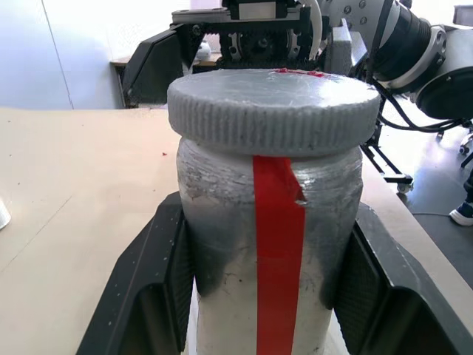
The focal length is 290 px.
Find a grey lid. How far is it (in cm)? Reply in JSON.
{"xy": [270, 112], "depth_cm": 5.4}
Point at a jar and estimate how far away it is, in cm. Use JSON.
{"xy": [245, 122], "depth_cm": 5.5}
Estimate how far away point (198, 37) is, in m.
0.15
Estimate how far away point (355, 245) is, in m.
0.07
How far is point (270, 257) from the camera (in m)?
0.06
